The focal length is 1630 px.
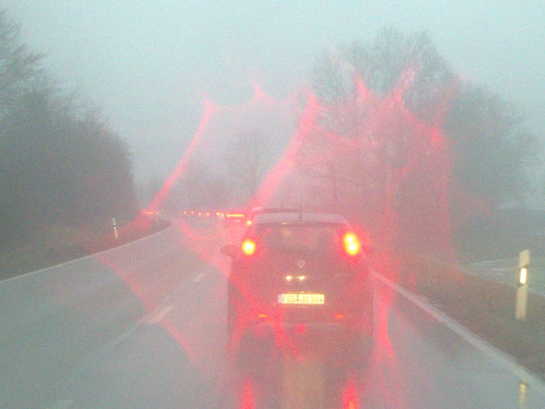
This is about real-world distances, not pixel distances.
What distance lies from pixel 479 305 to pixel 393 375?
3868mm

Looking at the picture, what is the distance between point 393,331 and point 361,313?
409 mm

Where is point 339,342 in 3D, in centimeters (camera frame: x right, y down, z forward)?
(72, 146, 1748)

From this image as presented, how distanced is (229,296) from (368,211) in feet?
5.88

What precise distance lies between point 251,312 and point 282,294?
391 millimetres

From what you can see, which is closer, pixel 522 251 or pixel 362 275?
pixel 362 275

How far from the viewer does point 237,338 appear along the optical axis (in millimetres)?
17148

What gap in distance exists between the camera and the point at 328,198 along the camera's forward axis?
17568mm

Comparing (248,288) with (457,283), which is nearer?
(248,288)

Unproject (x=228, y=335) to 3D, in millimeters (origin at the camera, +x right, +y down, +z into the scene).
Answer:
(-470, 1385, 17393)

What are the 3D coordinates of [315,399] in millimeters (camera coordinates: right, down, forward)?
(459, 2069, 17410)

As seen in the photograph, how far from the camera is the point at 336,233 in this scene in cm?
1764

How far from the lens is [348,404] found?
1747 cm

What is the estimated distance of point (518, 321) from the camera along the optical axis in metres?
20.5

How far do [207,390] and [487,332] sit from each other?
4672mm

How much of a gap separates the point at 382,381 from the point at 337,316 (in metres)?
0.84

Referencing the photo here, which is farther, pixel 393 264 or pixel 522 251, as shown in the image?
pixel 522 251

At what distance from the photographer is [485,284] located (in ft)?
68.2

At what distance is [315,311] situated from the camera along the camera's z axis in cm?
1748

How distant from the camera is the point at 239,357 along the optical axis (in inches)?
687

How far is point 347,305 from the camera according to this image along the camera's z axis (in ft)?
57.4
